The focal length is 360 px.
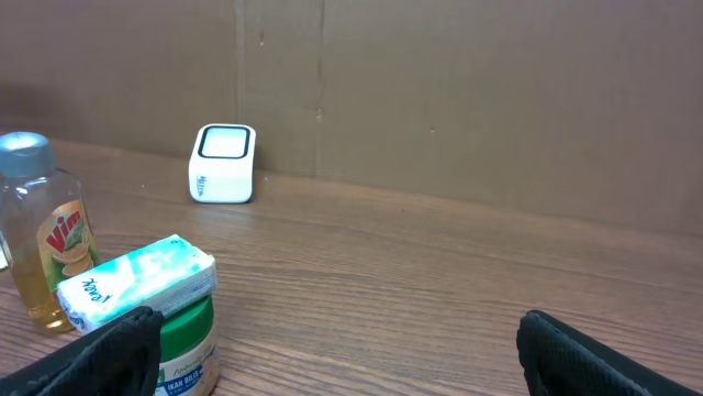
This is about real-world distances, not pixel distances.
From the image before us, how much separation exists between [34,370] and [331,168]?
585 millimetres

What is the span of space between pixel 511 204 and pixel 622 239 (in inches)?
6.61

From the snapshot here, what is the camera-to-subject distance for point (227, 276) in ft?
1.27

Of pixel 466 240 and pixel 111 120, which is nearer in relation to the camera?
pixel 466 240

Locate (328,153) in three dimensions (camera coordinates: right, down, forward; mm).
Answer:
(-34, -76, 631)

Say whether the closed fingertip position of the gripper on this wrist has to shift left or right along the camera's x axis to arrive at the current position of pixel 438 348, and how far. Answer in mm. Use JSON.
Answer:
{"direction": "right", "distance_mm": 83}

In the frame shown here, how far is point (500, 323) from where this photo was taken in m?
0.36

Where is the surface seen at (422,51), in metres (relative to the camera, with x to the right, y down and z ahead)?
(0.112, -0.220, 0.537)

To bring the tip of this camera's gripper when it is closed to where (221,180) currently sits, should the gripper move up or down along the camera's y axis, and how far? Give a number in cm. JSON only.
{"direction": "up", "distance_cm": 5.7}

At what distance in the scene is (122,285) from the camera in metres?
0.21

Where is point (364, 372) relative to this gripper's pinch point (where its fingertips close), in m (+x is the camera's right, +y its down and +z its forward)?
(0.013, 0.111, 0.199)

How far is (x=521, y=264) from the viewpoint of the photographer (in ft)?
1.51

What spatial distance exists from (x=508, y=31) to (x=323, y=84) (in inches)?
11.25

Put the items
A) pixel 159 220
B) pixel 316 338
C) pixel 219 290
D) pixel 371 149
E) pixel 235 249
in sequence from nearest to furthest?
1. pixel 316 338
2. pixel 219 290
3. pixel 235 249
4. pixel 159 220
5. pixel 371 149

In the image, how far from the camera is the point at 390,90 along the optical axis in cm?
56.9

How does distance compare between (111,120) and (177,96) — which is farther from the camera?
(111,120)

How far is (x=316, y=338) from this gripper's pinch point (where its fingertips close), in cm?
24.7

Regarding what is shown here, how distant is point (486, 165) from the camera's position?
1.926ft

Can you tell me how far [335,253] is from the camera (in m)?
0.45

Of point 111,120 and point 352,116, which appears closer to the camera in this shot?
point 352,116

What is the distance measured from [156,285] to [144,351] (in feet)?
0.45

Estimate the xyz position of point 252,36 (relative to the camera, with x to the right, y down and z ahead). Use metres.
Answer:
(-0.156, -0.259, 0.577)

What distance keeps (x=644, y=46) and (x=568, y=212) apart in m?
0.26

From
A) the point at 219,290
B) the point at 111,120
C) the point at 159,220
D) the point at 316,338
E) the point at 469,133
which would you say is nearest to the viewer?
the point at 316,338

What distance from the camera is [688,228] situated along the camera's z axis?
57.1 cm

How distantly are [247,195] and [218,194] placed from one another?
0.04m

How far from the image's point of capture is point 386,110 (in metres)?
0.58
